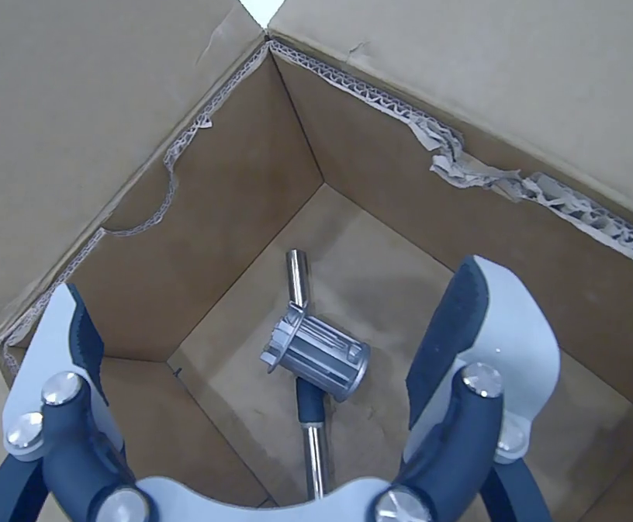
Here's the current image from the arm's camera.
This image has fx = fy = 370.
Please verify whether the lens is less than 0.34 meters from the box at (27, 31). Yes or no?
Yes.

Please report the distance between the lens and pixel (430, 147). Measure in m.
Maybe 0.167 meters.

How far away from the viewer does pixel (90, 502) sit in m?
0.064 meters or so.

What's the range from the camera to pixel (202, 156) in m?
It's about 0.216 meters away.

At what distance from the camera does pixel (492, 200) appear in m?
The camera is 0.169 meters from pixel (492, 200).

